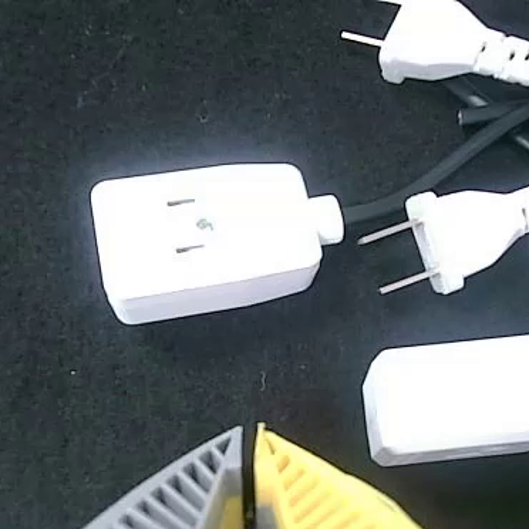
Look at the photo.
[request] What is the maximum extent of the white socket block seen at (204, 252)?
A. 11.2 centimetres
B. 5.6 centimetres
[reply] B
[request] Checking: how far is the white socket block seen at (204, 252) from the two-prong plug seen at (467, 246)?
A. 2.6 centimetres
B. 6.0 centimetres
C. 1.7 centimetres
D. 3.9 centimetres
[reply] B
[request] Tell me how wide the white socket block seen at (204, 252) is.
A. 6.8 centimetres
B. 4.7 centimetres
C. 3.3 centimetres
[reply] C
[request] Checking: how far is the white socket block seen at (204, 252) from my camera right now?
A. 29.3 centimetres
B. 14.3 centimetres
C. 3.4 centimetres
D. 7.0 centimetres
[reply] B
